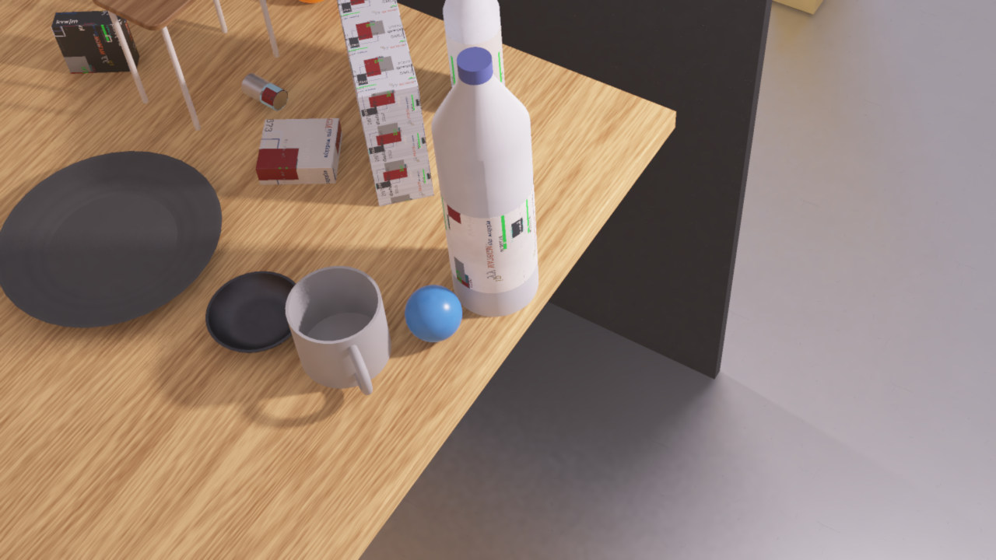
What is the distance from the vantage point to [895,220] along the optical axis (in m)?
2.438

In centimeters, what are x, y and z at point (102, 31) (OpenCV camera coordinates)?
(-45.9, -28.8, 151.8)

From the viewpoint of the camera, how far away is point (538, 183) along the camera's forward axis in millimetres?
1424

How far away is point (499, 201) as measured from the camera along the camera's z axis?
3.878 ft

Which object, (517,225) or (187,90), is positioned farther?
(187,90)

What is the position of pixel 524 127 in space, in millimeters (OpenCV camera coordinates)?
(23, -134, 1148)

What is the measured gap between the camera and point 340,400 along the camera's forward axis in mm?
1271

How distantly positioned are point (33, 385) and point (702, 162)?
97.5 cm

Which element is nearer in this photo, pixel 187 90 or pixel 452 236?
pixel 452 236

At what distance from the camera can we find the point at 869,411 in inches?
86.43

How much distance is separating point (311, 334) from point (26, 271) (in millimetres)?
321

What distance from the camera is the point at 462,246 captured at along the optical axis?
1242 mm

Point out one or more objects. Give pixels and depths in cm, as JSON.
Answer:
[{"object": "mug", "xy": [336, 317], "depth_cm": 132.6}, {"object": "box", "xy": [387, 99], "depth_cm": 129.6}]

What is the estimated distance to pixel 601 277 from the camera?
2215 millimetres

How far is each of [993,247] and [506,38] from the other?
3.461ft

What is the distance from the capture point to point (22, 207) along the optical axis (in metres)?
1.423

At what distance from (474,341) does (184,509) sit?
12.60 inches

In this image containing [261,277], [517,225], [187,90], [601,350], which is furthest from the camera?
[601,350]
